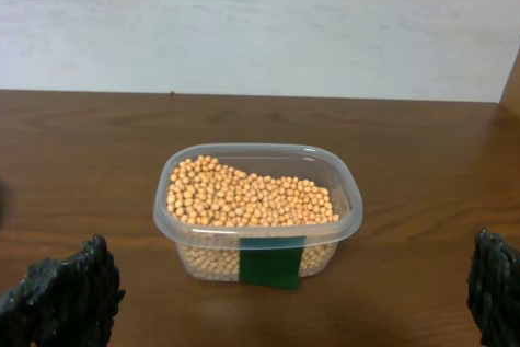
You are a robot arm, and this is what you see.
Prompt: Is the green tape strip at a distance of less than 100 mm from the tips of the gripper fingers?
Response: no

